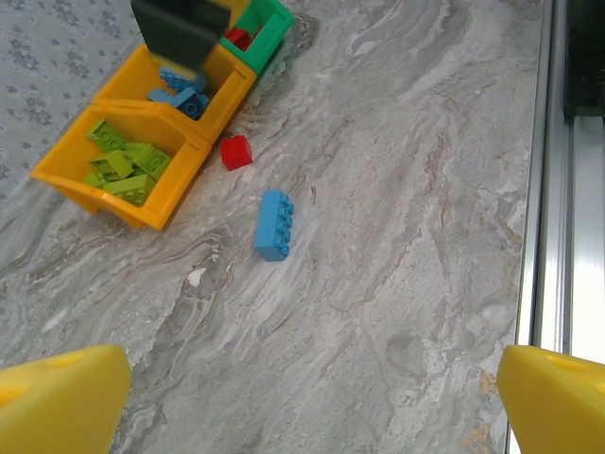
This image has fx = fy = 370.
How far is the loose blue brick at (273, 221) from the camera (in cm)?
36.5
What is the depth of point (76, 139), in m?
0.456
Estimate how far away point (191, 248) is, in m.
0.405
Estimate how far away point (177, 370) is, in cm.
33.5
